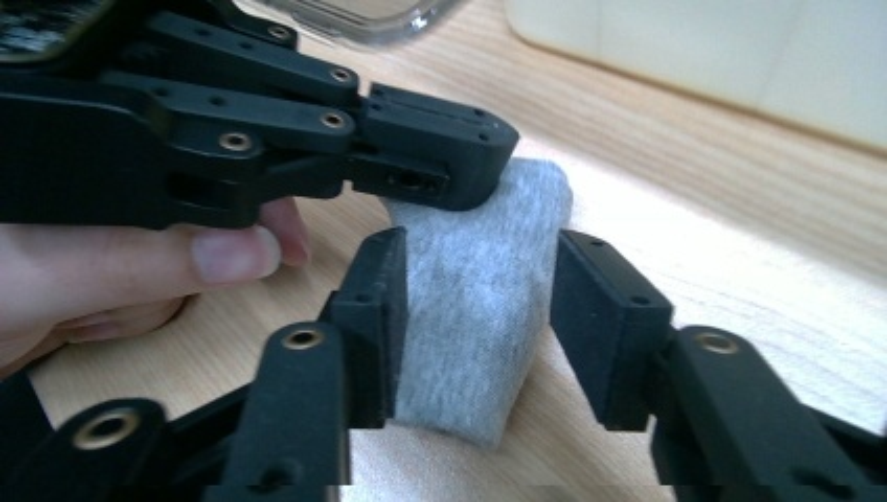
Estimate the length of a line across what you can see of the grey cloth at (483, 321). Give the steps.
Real size ≈ 5.6 cm
Endpoints: (478, 207), (490, 445)
Size in pixels = √((490 − 478)² + (445 − 207)²) = 238 px
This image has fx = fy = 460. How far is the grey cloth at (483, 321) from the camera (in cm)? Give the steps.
Depth = focal length × real size ÷ size in pixels = 460 × 5.6 ÷ 238 = 10.8 cm
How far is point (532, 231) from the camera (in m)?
0.110
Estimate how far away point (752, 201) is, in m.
0.136
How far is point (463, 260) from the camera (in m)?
0.106
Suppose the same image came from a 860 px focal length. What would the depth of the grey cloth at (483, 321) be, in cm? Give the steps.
Depth = focal length × real size ÷ size in pixels = 860 × 5.6 ÷ 238 = 20.2 cm
